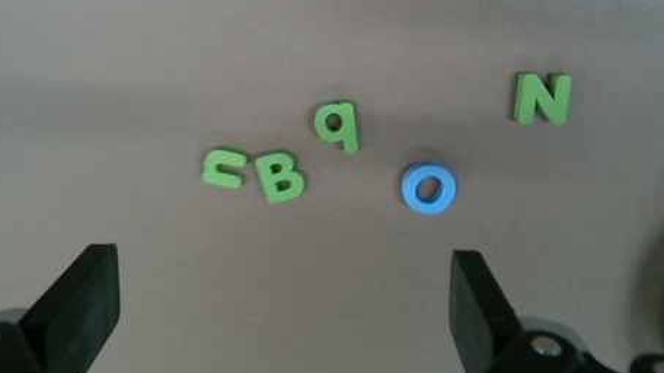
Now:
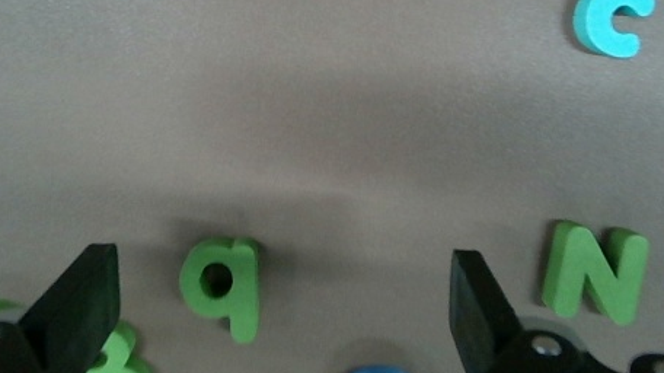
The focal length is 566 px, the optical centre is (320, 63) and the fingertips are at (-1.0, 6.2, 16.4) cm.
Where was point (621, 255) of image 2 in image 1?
[555, 87]
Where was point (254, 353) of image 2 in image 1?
[357, 158]
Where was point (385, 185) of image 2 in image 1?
[418, 62]
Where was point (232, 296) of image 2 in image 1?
[343, 130]
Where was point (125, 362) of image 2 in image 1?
[291, 168]
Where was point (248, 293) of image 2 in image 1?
[351, 127]
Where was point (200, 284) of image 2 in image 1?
[325, 125]
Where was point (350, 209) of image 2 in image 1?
[400, 77]
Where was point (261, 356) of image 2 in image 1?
[361, 159]
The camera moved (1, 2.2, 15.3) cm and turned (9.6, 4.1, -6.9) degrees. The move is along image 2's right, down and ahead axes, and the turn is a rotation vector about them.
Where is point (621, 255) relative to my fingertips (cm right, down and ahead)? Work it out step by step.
Match in image 1: (555, 87)
Lens distortion: small
Corrected for the turn = (555, 87) rotated by (-9.6, -4.1, 6.9) degrees = (504, 207)
Parallax in x = 504 − 621 = -117 px
Pixels from centre = 504 − 320 = 184 px
Depth = (focal length × move right − pixels from centre × move ahead) ÷ parallax = (566 × 1 − 184 × 15.3) ÷ (-117) = (566 − 2815.2) ÷ (-117) = -2249.2 ÷ (-117) = 19.2 cm
Right of the camera = (x − centre x) × depth ÷ focal length = (621 − 320) × 19.2 ÷ 566 = 10.2 cm
Down from the camera = (y − centre y) × depth ÷ focal length = (255 − 63) × 19.2 ÷ 566 = 6.5 cm
From the fingertips = (right, down, depth) − fingertips = (10.2, 6.5, 19.2) − (-1.0, 6.2, 16.4) = (11.2, 0.3, 2.8) cm
Between the fingers? no
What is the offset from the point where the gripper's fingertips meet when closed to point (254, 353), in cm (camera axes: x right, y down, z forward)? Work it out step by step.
Match in image 1: (357, 158)
Lens distortion: small
Corrected for the turn = (357, 158) rotated by (-9.6, -4.1, 6.9) degrees = (299, 260)
Parallax in y = 260 − 353 = -93 px
Pixels from centre = 260 − 63 = 197 px
Depth = (focal length × move down − pixels from centre × move ahead) ÷ parallax = (566 × 2.2 − 197 × 15.3) ÷ (-93) = (1245.2 − 3014.1) ÷ (-93) = -1768.9 ÷ (-93) = 19.0 cm
Right of the camera = (x − centre x) × depth ÷ focal length = (254 − 320) × 19.0 ÷ 566 = -2.2 cm
Down from the camera = (y − centre y) × depth ÷ focal length = (353 − 63) × 19.0 ÷ 566 = 9.7 cm
From the fingertips = (right, down, depth) − fingertips = (-2.2, 9.7, 19.0) − (-1.0, 6.2, 16.4) = (-1.2, 3.5, 2.6) cm
Between the fingers? no
